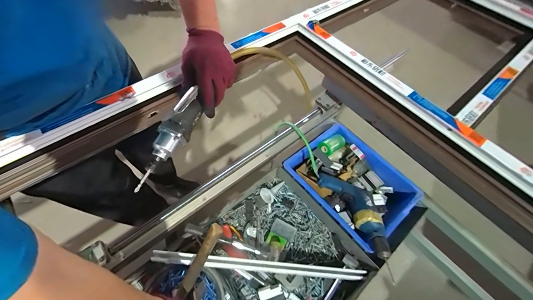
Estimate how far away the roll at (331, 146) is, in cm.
80.9
